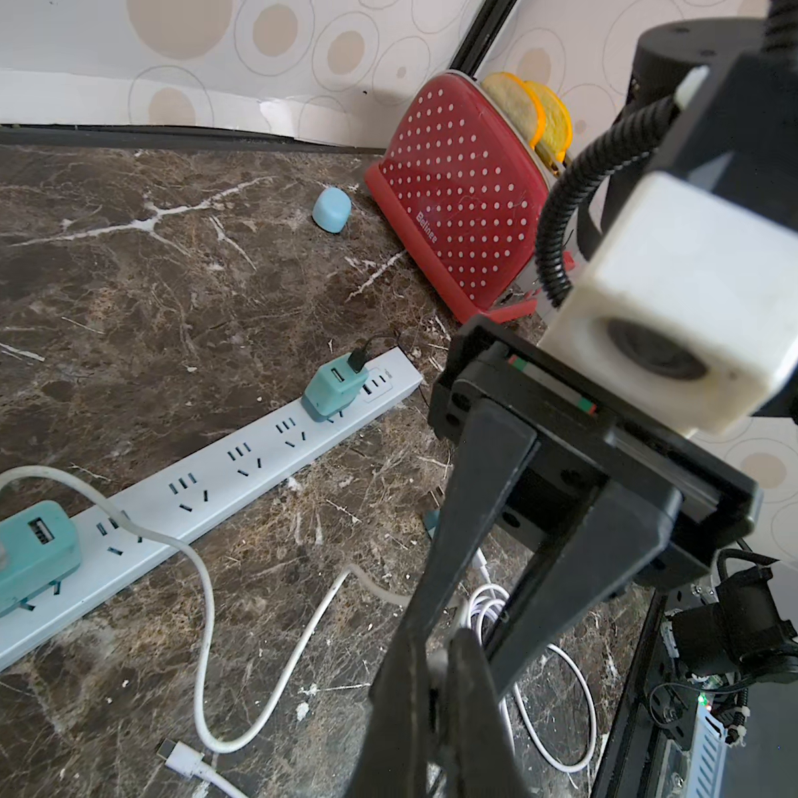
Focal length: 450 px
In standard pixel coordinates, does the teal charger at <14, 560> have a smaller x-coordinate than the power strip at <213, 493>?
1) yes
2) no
1) yes

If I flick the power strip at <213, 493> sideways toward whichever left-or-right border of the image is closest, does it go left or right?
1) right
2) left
2) left

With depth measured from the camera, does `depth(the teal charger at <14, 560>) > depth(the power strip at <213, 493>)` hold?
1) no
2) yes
1) no

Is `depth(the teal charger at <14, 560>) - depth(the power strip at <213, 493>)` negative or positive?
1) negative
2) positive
1) negative

